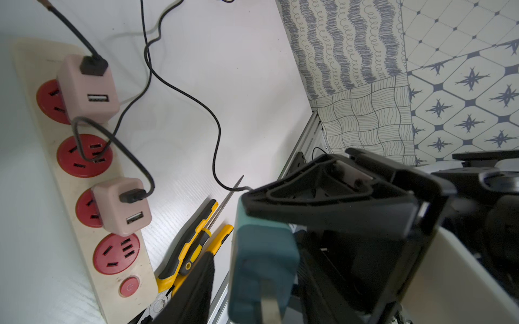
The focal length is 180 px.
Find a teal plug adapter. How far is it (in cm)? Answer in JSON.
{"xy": [261, 252], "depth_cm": 7.3}
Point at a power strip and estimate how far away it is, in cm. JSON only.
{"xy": [69, 184], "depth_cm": 15.1}
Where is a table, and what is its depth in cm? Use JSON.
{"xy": [253, 69], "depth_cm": 38.8}
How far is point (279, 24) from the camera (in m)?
0.49
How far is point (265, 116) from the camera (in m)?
0.41
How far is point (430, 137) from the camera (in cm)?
51.6
